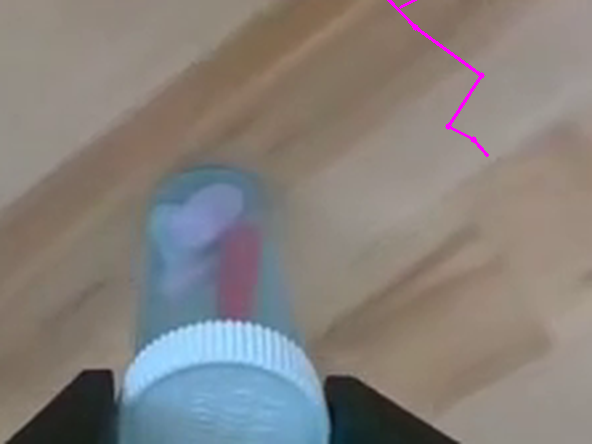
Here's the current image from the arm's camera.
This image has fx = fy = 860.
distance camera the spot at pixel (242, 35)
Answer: I'd say 5.6 inches.
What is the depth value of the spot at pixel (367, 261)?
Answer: 6.5 inches from the camera.
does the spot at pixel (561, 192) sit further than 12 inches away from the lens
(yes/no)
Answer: No.
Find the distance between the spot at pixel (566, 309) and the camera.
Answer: Its depth is about 7.0 inches.
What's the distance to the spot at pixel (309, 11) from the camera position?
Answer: About 5.6 inches.
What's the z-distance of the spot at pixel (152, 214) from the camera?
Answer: The camera is 5.9 inches from the spot at pixel (152, 214).
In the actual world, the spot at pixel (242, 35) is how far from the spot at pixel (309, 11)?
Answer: ~0.4 inches
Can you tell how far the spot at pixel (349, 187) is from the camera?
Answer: Close to 6.2 inches.
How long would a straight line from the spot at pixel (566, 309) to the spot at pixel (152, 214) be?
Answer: Around 3.3 inches, point to point.
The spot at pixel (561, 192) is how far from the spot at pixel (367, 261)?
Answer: roughly 1.4 inches
